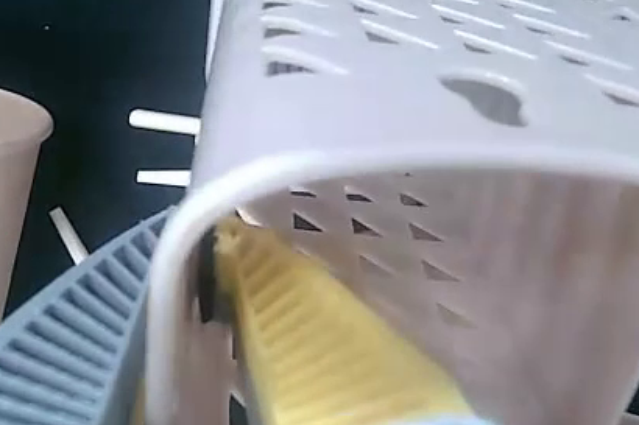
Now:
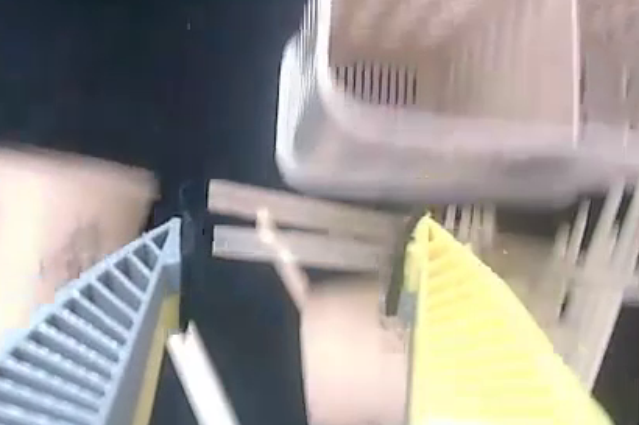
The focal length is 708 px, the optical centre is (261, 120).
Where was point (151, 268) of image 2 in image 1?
on the gripper
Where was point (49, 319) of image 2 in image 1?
on the gripper
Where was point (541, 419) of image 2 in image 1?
on the gripper
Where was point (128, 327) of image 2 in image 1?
on the gripper
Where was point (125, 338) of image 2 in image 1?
on the gripper
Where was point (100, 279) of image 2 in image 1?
on the gripper
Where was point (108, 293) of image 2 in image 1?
on the gripper
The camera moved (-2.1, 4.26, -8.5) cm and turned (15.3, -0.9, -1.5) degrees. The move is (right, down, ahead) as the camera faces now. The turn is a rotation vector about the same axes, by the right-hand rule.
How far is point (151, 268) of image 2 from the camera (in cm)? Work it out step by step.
In image 1: it moves with the camera, so can't triangulate
Depth ≈ 11.4 cm
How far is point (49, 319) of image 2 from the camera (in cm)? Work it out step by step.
In image 1: it moves with the camera, so can't triangulate
Depth ≈ 9.8 cm
